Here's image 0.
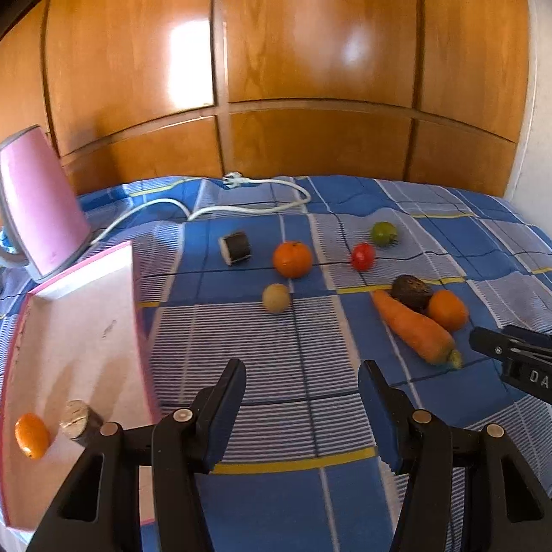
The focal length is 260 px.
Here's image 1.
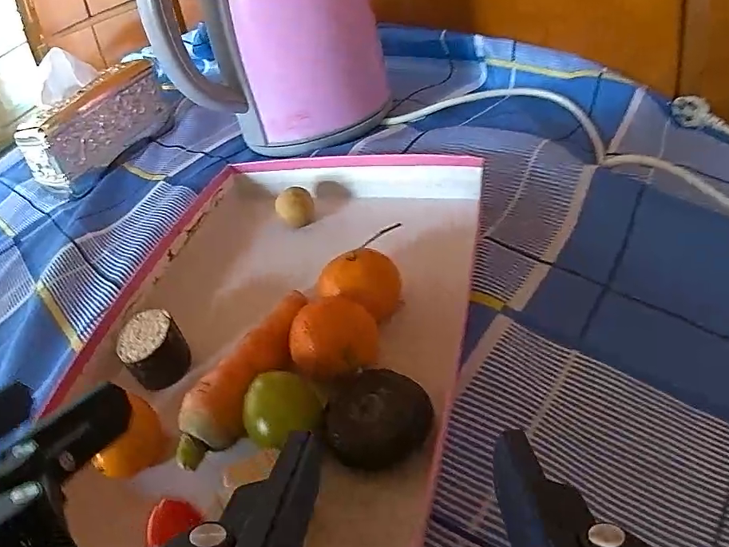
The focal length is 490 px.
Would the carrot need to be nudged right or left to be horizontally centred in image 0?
left
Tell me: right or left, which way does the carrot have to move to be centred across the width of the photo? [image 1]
right
